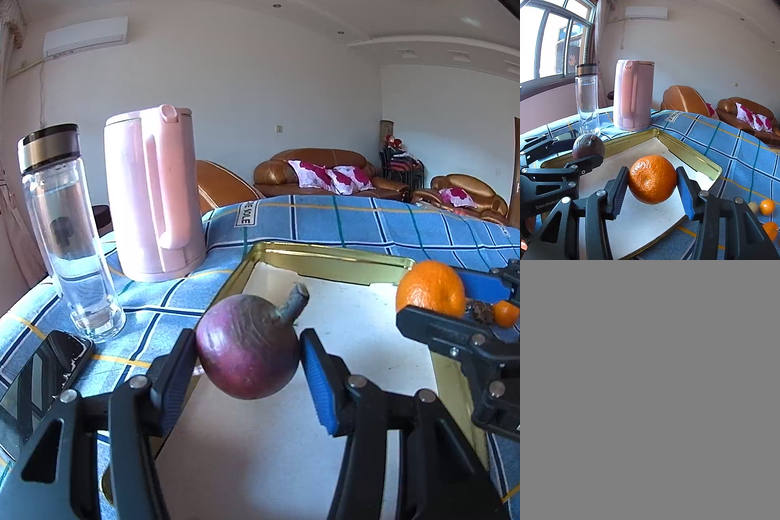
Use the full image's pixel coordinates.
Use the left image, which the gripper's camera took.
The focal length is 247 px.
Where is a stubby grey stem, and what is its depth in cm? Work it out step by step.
Location: (294, 305)
Edges: (282, 321), (306, 286)
Span in the image = sqrt((306 - 282)^2 + (321 - 286)^2) = 42 px
Real span ≈ 1.8 cm
Distance = focal length * real span / span in the image = 247 * 1.8 / 42 = 10.6 cm
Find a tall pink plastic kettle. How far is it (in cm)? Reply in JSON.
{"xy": [153, 194], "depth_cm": 24.9}
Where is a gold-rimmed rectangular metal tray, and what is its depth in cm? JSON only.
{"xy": [320, 258], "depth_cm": 28.0}
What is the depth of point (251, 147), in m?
2.511
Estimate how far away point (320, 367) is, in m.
0.086
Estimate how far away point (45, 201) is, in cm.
15.1
